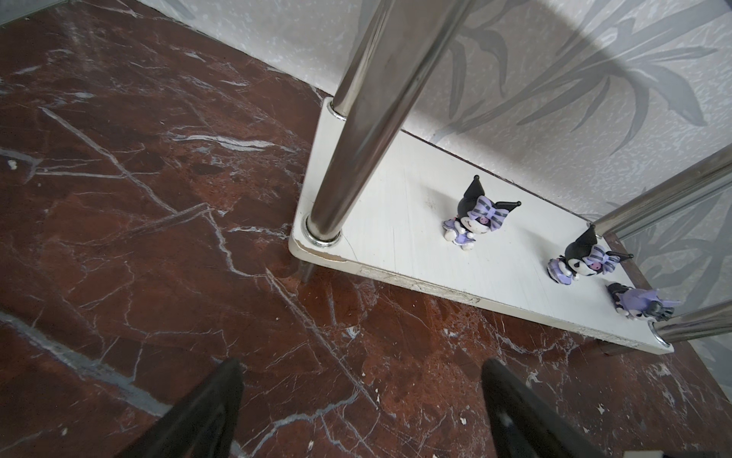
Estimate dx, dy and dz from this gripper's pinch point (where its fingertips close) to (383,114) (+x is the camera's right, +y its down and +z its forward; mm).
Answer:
(9, -97, 18)

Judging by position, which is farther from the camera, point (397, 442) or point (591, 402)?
point (591, 402)

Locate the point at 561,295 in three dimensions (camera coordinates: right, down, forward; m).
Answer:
(0.219, 0.070, 0.286)

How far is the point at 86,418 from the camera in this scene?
0.140m

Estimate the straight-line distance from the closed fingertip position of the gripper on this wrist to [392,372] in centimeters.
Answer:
15.0

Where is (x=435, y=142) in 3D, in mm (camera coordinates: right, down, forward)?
(150, -167, 540)

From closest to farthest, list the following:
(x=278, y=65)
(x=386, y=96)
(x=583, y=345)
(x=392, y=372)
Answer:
(x=386, y=96) < (x=392, y=372) < (x=583, y=345) < (x=278, y=65)

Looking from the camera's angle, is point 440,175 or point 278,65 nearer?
point 440,175

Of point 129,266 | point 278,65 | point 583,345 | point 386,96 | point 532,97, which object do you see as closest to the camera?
point 386,96

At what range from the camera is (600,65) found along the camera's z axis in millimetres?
433

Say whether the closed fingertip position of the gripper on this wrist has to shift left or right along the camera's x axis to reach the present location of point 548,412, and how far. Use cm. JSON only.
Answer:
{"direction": "right", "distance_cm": 4.9}

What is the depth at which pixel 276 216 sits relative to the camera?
260 millimetres

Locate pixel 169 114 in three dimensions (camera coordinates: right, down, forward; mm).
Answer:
(-206, -112, 271)

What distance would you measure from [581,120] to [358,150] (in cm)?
58.9

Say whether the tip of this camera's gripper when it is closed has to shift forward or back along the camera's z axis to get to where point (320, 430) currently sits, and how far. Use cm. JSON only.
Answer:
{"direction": "forward", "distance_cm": 8.7}

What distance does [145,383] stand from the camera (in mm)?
157

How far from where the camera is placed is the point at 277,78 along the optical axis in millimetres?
394

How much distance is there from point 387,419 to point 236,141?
29.9 centimetres

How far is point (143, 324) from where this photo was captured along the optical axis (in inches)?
6.73

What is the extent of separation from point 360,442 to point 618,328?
32.1 centimetres

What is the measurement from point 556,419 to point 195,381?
0.639ft

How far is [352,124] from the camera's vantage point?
12.5 centimetres

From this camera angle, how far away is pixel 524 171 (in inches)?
23.19

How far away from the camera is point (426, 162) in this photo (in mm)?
315

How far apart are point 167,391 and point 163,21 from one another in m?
0.433

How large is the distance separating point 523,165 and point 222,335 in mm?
638

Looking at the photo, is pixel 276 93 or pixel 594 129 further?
pixel 594 129
